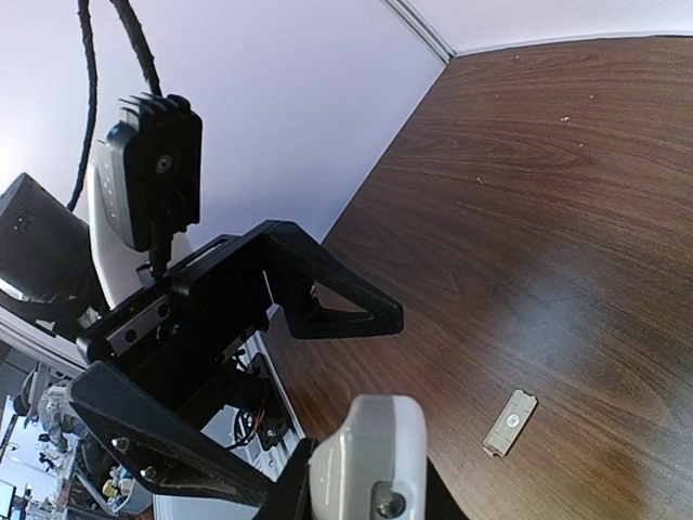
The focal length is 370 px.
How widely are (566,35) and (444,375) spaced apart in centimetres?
54.8

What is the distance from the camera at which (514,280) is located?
0.34 m

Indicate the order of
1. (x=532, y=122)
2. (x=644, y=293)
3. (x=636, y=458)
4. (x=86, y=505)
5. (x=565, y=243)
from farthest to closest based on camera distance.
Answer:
(x=86, y=505) > (x=532, y=122) > (x=565, y=243) > (x=644, y=293) > (x=636, y=458)

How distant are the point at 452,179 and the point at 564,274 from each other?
9.43 inches

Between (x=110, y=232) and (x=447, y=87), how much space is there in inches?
26.24

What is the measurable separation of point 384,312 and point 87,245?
16.3 centimetres

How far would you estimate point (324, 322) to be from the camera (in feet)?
0.62

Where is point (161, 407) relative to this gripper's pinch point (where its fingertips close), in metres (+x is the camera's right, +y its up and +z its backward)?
(-0.063, 0.006, -0.009)

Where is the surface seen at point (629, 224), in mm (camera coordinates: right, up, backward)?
(253, 30, -267)

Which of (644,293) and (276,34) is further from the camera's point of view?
(276,34)

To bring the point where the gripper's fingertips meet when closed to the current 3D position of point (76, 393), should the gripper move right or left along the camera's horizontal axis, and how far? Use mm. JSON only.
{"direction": "left", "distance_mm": 94}

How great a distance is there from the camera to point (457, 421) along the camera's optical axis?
31.1 cm

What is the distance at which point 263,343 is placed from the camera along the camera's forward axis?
66.9cm

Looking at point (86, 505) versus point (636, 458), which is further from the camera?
point (86, 505)

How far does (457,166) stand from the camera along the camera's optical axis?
19.79 inches

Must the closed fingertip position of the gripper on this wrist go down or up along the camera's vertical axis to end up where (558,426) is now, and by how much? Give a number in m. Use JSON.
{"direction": "down", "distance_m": 0.079}

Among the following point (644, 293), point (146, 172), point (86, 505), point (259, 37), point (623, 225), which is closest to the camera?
point (146, 172)

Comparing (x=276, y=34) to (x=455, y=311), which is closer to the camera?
(x=455, y=311)

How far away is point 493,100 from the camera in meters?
0.51

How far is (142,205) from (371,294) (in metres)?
0.10

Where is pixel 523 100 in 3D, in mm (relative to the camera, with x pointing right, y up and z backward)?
(247, 227, -457)

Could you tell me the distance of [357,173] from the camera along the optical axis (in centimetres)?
73.5

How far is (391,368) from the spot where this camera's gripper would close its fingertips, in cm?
32.7

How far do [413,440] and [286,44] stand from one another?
70.4 centimetres

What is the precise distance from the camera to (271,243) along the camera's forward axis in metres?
0.18

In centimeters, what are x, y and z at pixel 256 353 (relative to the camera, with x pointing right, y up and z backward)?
(-17.7, -17.7, -64.9)

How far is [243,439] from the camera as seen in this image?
532 mm
